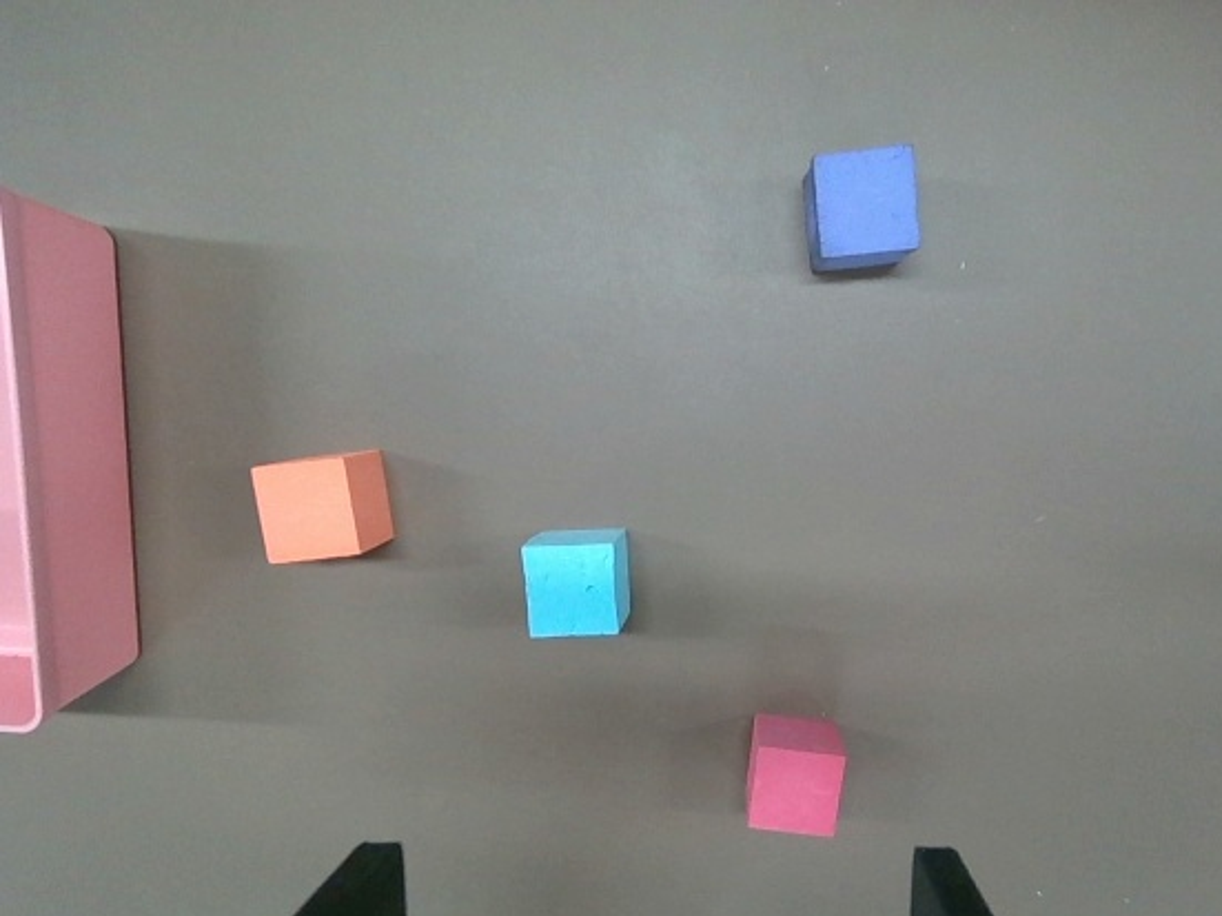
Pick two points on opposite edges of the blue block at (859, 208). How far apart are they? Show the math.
Actual size: about 6.4 cm
Endpoints: (807, 215), (917, 202)
Size in the image = sqrt((917 - 807)^2 + (215 - 202)^2) = 111 px
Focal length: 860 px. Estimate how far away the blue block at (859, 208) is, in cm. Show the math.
Distance = focal length * actual size / size in the image = 860 * 6.4 / 111 = 49.6 cm
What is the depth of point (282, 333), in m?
0.57
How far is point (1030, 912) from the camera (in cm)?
65.0
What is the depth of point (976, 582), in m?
0.60
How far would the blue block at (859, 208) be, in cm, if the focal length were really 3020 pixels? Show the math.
Distance = focal length * actual size / size in the image = 3020 * 6.4 / 111 = 174.1 cm
